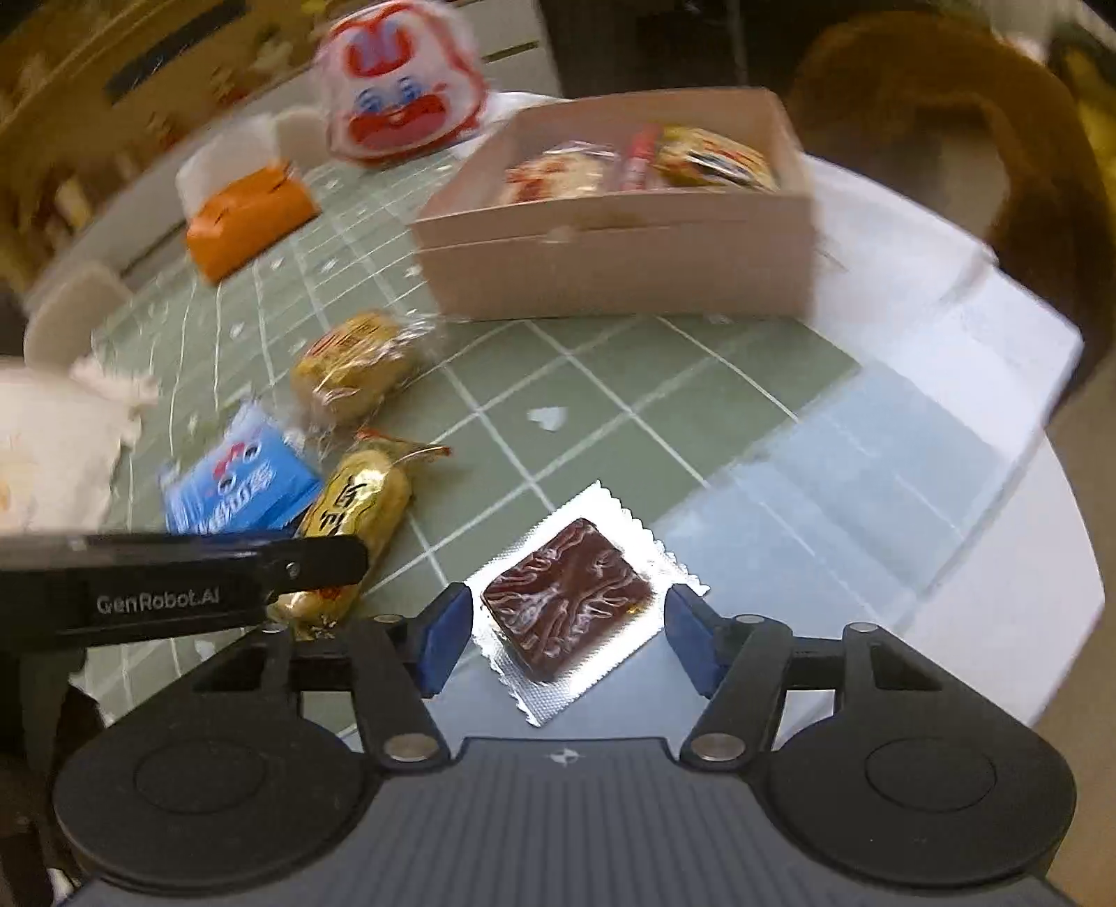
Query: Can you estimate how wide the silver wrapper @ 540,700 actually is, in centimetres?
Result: 7.2 cm
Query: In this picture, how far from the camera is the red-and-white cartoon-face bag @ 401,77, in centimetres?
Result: 44.0 cm
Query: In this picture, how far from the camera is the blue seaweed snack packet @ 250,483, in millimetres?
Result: 230 mm
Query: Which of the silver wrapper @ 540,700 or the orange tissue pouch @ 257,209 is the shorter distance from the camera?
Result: The silver wrapper
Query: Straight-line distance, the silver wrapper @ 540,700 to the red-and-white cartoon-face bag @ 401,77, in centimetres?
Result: 61.6 cm
